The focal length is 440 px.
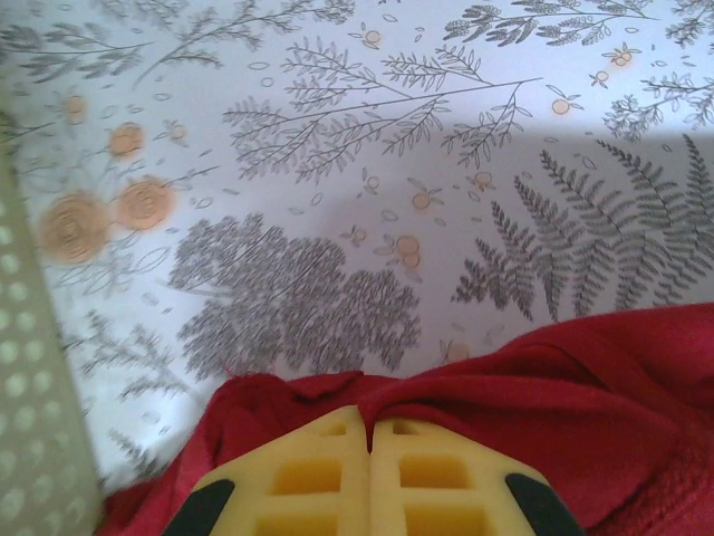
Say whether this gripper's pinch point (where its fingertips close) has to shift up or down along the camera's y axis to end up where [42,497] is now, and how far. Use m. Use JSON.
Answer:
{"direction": "down", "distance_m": 0.058}

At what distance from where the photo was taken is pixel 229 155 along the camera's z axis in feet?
0.763

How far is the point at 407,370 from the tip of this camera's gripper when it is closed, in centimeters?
12.1

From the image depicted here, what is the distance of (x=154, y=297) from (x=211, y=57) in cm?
13.6

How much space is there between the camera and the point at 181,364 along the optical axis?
0.219m

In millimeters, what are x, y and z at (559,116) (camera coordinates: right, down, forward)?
(103, -79, 225)

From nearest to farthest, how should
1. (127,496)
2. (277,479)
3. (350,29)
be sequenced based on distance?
1. (277,479)
2. (127,496)
3. (350,29)

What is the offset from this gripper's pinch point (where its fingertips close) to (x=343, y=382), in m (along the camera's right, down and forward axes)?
(-0.010, 0.018, 0.109)

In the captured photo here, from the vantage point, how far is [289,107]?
0.768ft

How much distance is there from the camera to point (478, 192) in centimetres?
22.2

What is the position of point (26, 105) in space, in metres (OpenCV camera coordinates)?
(-0.190, -0.093, 0.244)

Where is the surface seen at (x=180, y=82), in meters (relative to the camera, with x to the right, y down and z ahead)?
(-0.101, -0.104, 0.240)

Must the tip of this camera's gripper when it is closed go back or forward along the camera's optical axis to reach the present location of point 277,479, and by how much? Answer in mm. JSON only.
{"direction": "back", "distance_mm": 26}

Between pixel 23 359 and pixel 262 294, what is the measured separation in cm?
10.8

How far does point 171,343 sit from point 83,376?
0.162ft

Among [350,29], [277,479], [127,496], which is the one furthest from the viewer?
[350,29]

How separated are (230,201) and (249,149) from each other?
30mm

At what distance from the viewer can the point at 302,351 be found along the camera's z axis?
216 millimetres

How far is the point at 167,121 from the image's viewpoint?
0.238 meters

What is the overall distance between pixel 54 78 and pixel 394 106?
7.66 inches

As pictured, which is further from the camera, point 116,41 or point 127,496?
point 116,41

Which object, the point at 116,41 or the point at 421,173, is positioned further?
the point at 116,41

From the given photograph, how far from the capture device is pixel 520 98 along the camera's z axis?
0.227 metres

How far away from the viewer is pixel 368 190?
22.5 cm

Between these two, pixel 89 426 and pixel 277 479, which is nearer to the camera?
pixel 277 479

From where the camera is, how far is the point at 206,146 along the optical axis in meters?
0.234
